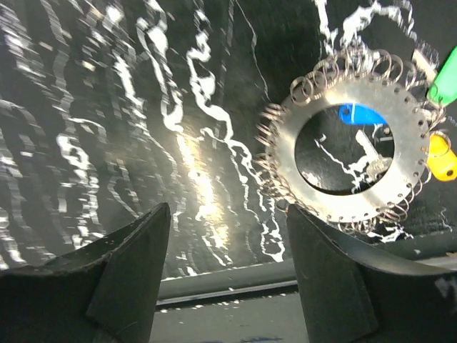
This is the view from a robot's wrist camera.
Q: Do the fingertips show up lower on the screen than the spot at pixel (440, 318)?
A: No
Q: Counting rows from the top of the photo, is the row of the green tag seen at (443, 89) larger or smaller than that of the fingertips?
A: Smaller
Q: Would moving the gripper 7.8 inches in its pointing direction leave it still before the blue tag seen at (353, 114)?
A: No
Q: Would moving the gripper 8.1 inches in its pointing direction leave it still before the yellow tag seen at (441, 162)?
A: No
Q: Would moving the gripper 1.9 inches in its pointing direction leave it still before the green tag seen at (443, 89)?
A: Yes
